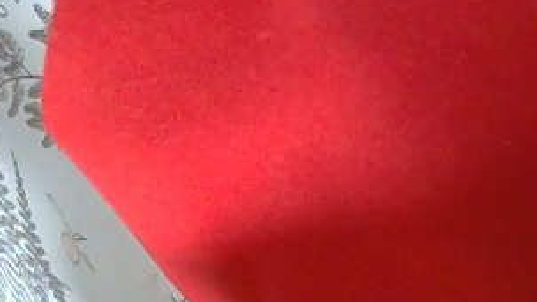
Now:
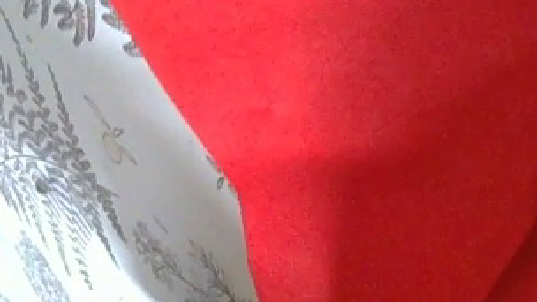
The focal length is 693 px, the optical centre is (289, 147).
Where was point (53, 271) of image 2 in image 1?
out of view
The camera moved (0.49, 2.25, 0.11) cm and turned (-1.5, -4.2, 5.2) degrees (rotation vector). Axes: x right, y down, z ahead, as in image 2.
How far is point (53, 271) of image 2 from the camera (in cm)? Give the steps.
In image 1: out of view, so can't triangulate
Estimated depth ≈ 27.3 cm
